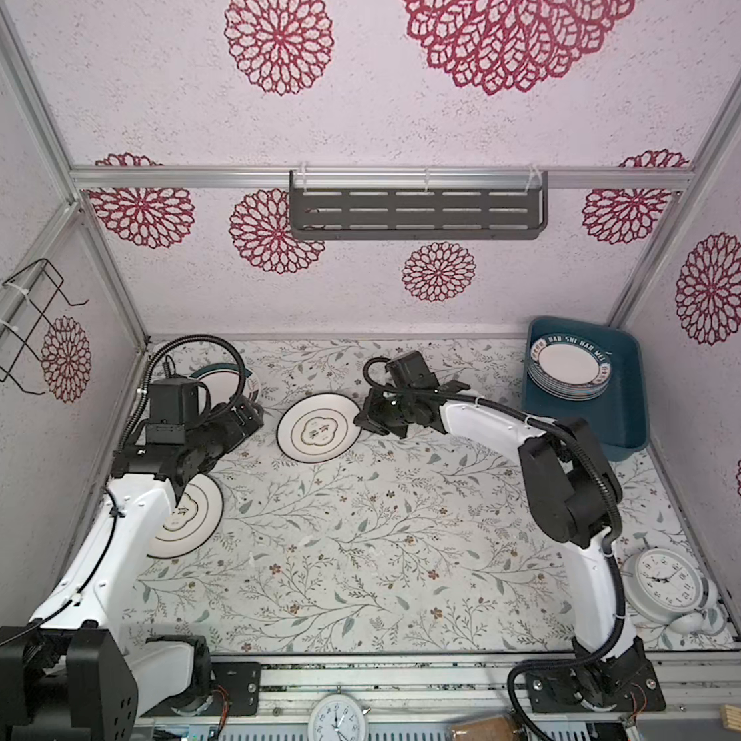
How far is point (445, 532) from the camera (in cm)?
92.3
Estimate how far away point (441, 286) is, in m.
1.191
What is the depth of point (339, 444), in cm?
97.2
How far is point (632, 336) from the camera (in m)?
1.179
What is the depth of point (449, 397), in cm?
75.2
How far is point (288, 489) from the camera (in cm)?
97.8
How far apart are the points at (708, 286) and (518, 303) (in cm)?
39.3
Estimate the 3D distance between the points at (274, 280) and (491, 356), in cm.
55.2
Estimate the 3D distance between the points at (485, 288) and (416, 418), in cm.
53.5
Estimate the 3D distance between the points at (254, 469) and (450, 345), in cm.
56.9
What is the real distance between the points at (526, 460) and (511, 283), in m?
0.701
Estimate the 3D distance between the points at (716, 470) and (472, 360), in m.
0.528
